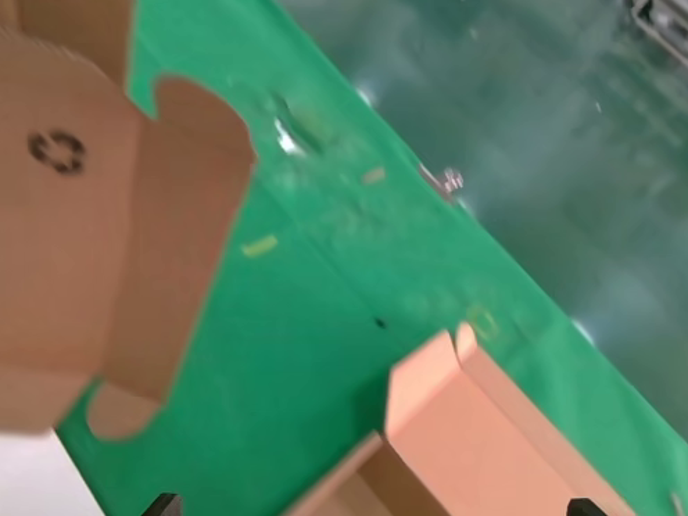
The surface at (253, 433) and the surface at (497, 382): which of them is farther from the lens?
the surface at (497, 382)
The surface at (612, 495) closer than 30 centimeters to the lens? Answer yes or no.
no
Is the surface at (29, 96) nearer to the point the photo was taken from than the surface at (297, 364)? Answer yes or no.
yes
